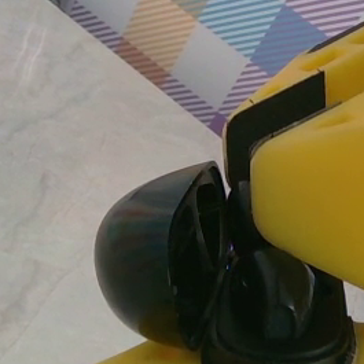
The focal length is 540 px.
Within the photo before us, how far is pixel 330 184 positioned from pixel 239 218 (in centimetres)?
2.1

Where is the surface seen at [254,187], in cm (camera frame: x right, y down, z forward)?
(1.1, 0.1, 8.0)

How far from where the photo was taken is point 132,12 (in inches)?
30.03

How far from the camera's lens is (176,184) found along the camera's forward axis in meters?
0.081

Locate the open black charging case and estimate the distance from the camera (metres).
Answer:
(160, 264), 0.071 metres

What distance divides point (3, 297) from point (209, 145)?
322 mm

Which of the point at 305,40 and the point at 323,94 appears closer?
the point at 323,94

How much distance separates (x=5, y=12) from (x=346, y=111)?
0.657 metres

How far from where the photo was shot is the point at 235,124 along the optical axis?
97 millimetres

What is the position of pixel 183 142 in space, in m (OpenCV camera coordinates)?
(0.003, -0.046, 0.630)

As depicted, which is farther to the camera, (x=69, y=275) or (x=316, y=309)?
(x=69, y=275)

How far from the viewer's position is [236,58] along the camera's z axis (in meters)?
0.707

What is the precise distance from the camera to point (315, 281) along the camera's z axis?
78 millimetres

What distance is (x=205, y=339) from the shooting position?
74mm

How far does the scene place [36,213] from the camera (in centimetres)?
45.9

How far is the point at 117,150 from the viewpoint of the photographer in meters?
0.565
